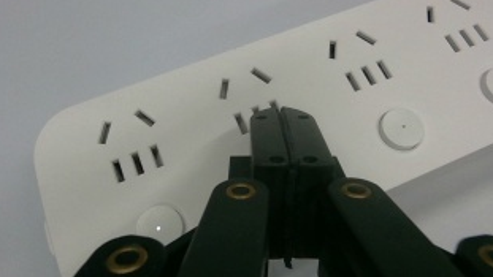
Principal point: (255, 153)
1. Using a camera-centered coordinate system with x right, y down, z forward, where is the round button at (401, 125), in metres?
(0.049, -0.009, 0.116)
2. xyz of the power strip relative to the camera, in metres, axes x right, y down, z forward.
(0.063, -0.030, 0.124)
